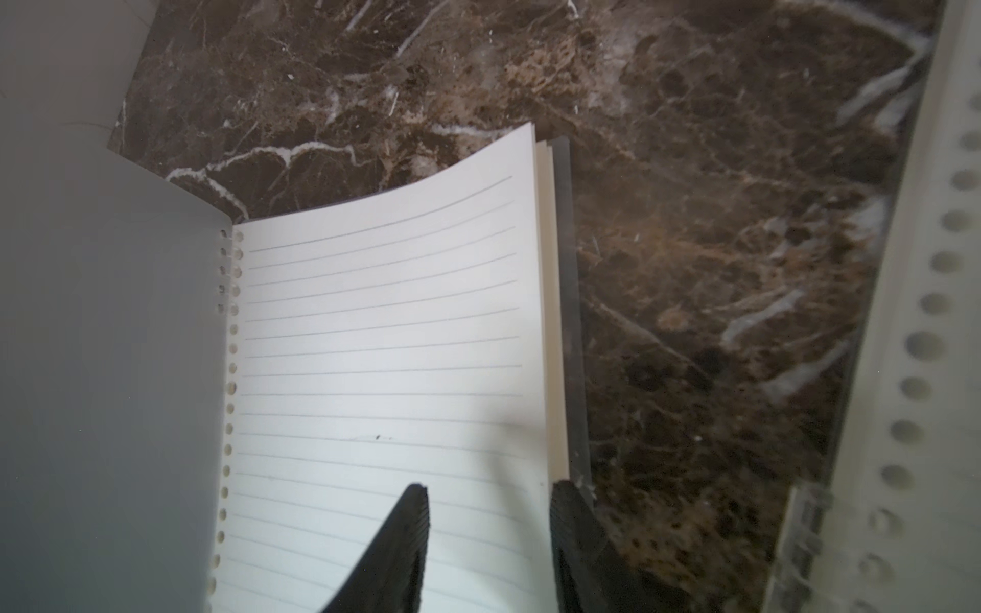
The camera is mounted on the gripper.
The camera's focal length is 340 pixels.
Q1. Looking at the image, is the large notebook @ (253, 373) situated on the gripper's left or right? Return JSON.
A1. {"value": "left"}

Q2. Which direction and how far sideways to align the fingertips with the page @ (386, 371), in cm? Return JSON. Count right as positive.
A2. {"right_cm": -4}

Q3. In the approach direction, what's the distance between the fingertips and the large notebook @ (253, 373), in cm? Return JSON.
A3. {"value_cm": 8}

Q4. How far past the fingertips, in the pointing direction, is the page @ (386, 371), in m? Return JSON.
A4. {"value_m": 0.05}

